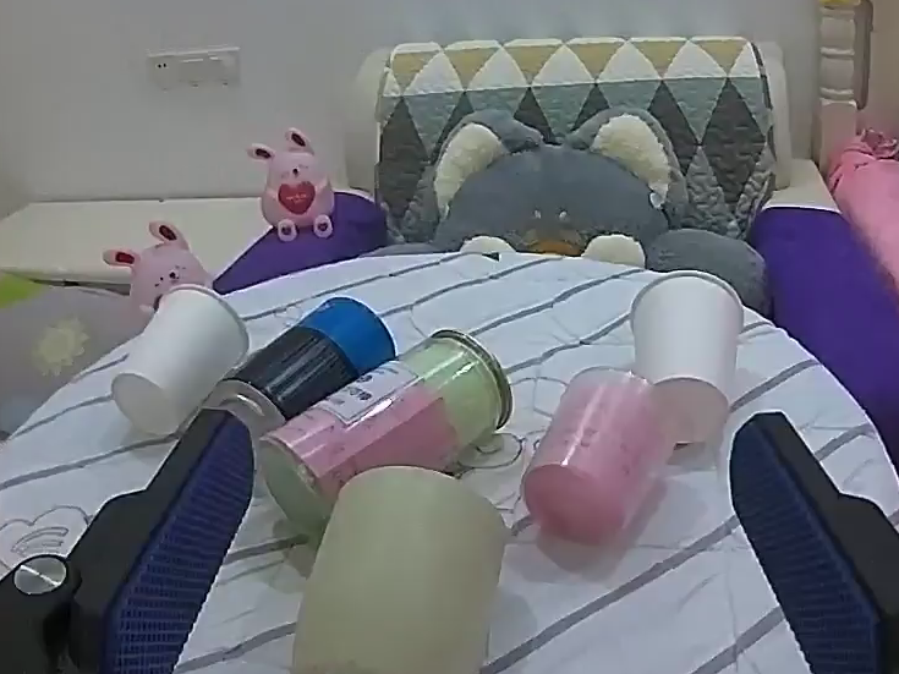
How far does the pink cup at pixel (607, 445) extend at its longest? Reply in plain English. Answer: The true length of the pink cup at pixel (607, 445), not its pixel size, is 8.6 centimetres.
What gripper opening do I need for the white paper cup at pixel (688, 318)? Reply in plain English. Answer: Measured across, the white paper cup at pixel (688, 318) comes to 5.7 centimetres.
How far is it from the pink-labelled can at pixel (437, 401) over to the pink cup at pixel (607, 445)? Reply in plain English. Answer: Straight-line distance, the pink-labelled can at pixel (437, 401) to the pink cup at pixel (607, 445): 9.4 centimetres.
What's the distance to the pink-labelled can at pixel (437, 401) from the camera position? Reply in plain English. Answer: The pink-labelled can at pixel (437, 401) lies at roughly 38.0 centimetres from the camera.
